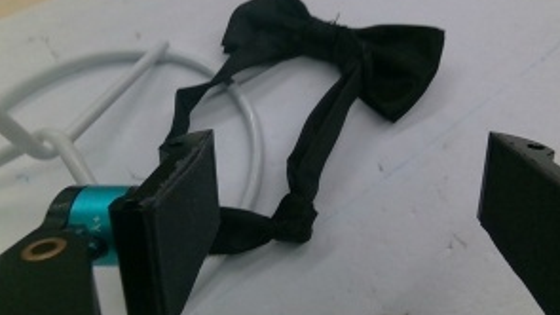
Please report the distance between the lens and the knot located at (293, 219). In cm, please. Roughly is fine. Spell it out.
Fourteen centimetres.
